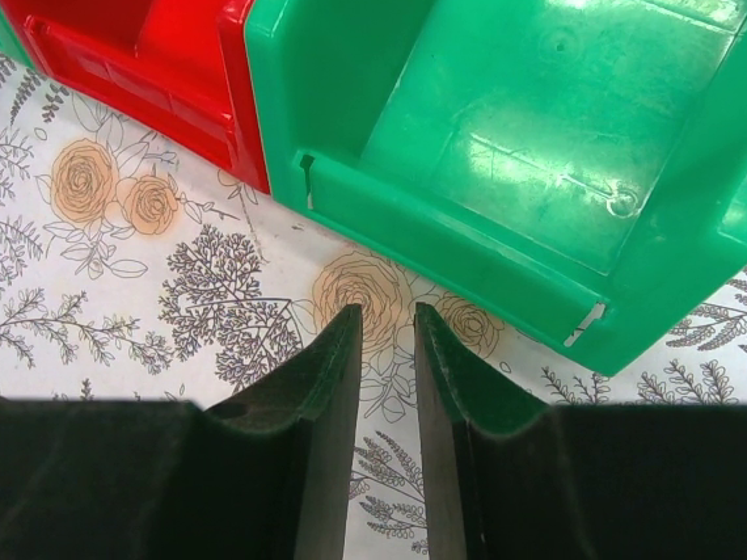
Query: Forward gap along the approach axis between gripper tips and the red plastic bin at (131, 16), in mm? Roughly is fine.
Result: The red plastic bin is 136 mm ahead.
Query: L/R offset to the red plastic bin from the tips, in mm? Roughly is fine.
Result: For the red plastic bin: 111 mm to the left.
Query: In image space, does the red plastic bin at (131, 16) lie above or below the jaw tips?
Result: In the frame, the red plastic bin at (131, 16) is above the jaw tips.
